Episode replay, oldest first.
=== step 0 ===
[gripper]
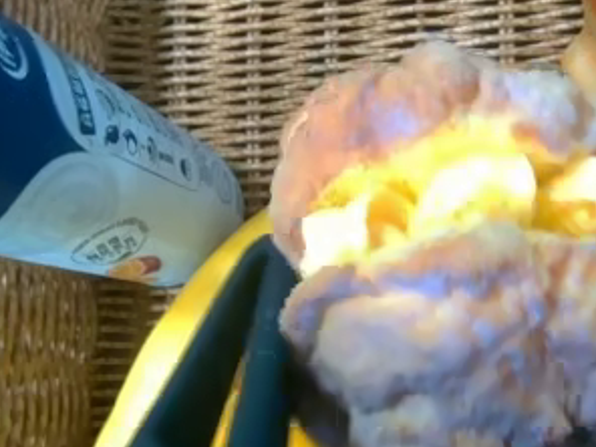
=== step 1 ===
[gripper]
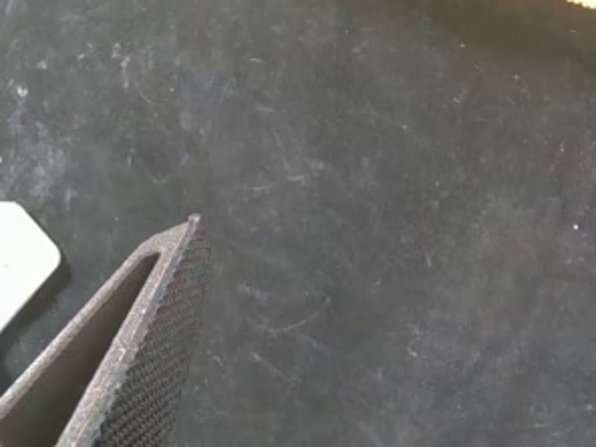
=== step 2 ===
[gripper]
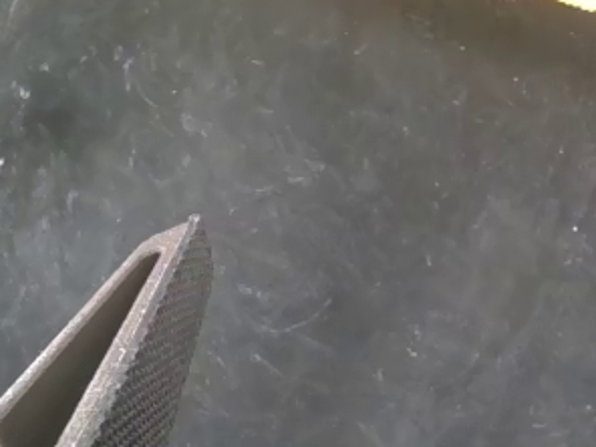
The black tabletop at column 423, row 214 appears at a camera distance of 24.8 centimeters.
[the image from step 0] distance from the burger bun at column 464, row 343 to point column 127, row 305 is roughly 18.2 centimeters
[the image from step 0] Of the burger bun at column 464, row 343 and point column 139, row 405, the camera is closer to the burger bun at column 464, row 343.
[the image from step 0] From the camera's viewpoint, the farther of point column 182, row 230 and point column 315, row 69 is point column 315, row 69.
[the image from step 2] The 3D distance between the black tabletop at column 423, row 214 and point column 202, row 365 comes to 11.2 centimeters.
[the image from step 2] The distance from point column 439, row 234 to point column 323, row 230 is 4.7 centimeters.
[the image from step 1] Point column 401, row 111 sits 25.0 centimeters from the camera.
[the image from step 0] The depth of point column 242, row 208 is 22.5 centimeters.
